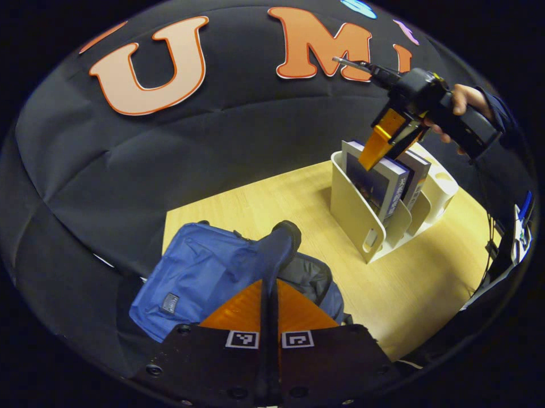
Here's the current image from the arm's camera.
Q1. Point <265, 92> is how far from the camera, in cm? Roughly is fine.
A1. around 42 centimeters

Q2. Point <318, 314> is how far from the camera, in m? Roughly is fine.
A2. around 0.08 meters

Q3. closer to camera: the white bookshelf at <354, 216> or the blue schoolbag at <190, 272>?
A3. the blue schoolbag

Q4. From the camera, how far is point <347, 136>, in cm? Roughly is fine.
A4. around 66 centimeters

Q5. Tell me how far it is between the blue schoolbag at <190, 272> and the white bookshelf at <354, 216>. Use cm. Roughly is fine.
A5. around 40 centimeters

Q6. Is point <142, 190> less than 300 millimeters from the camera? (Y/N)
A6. N

